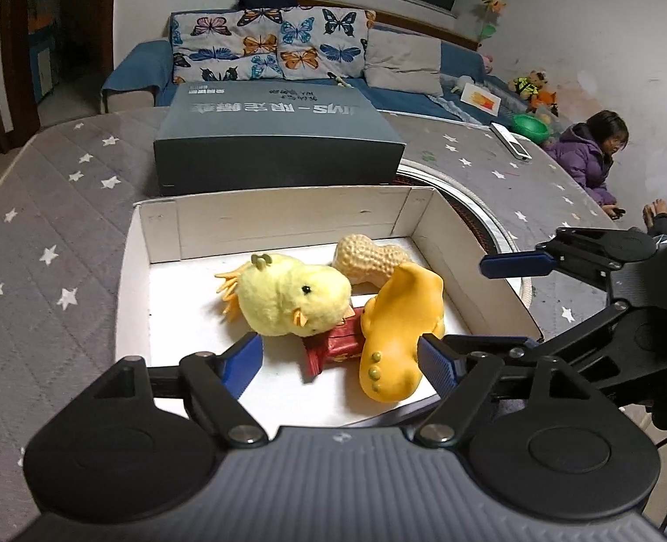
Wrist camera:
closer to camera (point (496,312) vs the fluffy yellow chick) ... fluffy yellow chick
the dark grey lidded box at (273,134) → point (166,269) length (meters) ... 0.167
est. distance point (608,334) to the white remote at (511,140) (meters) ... 0.700
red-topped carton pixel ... no red-topped carton in this image
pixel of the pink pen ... can't see any pink pen
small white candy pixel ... can't see any small white candy
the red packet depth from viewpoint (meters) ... 0.216
